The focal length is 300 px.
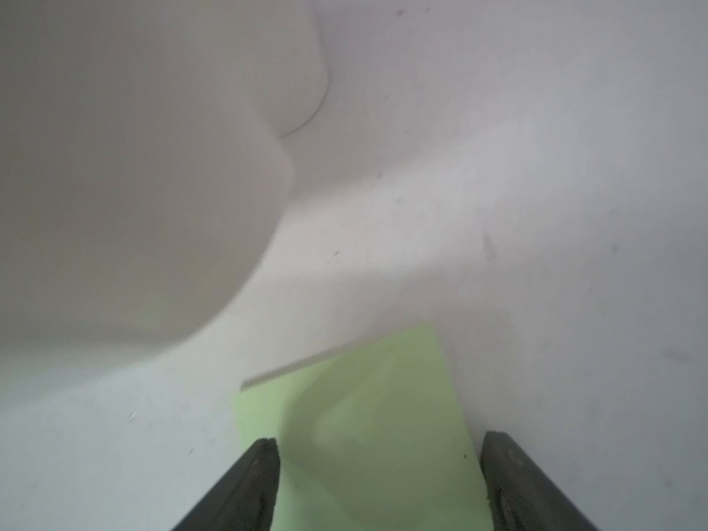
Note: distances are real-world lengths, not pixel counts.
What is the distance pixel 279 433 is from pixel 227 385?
2.7 cm

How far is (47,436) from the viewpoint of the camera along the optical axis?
120 mm

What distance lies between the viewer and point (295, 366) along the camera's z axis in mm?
107

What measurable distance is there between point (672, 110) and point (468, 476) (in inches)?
5.32

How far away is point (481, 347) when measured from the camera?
0.096 meters

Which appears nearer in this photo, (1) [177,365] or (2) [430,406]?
(2) [430,406]

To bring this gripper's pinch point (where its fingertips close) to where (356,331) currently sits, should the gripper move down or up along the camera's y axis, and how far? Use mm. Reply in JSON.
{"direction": "up", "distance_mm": 32}

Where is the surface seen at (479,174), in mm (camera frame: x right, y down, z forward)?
(46, -31, 109)

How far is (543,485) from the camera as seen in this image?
65mm

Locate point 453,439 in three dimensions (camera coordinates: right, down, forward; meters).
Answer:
(0.032, 0.052, 0.092)

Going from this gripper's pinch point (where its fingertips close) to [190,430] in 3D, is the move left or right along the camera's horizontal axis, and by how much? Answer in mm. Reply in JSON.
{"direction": "left", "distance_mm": 65}

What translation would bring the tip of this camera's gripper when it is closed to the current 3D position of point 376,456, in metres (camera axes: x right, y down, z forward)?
(0.004, 0.004, 0.001)

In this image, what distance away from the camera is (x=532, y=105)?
11.1 cm

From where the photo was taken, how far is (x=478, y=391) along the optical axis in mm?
94

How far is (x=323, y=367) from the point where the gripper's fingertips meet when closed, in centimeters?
2.7

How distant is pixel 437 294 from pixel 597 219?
2.29 inches

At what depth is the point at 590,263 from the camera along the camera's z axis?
9.6 cm

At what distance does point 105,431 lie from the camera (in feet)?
0.381

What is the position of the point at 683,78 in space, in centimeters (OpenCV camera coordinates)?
(11.5, -6.1, 10.3)

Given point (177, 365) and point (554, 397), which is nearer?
point (554, 397)

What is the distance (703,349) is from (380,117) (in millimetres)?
128

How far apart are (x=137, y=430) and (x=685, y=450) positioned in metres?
0.184

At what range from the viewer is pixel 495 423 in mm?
91

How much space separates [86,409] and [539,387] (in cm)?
16.9

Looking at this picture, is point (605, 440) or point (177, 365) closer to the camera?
point (605, 440)
